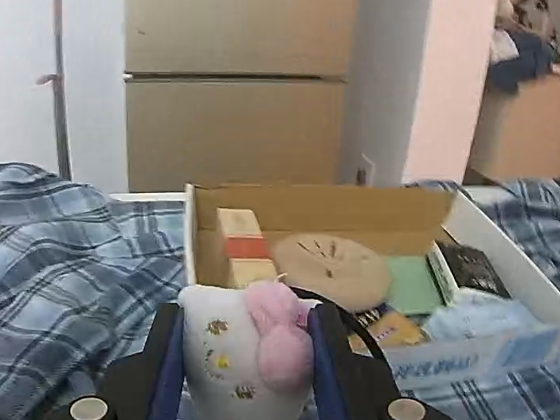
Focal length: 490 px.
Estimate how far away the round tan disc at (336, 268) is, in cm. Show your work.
True size ≈ 7.9 cm
Edge pixels: (277, 241), (388, 292)
Apparent size = √((388 − 277)² + (292 − 241)²) = 122 px
Distance = focal length × true size / apparent size = 490 × 7.9 / 122 = 31.7 cm
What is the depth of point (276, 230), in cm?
40.3
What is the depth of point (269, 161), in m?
1.19
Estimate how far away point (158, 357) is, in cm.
9.5
